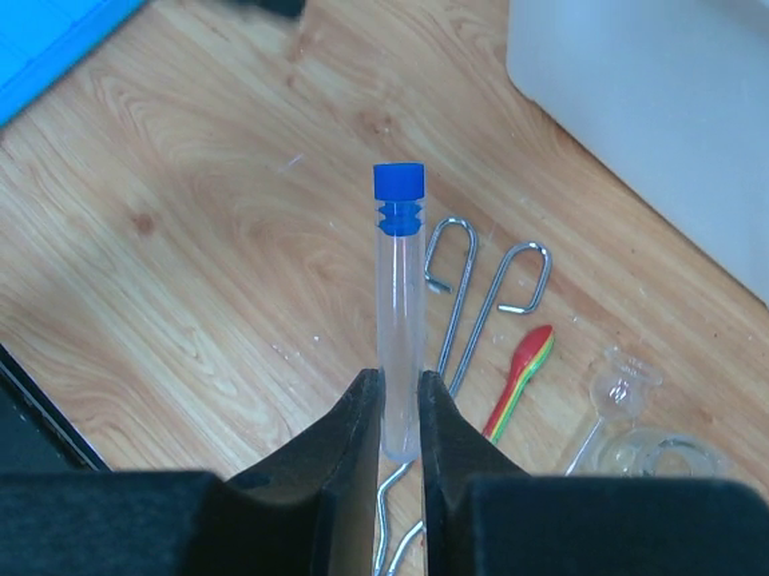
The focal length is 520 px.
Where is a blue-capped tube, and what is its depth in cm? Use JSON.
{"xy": [399, 181], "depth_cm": 12.2}
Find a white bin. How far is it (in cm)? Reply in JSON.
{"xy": [717, 103], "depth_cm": 22.9}
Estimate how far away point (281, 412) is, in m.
0.31
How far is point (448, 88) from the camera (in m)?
0.36
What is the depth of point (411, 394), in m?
0.14
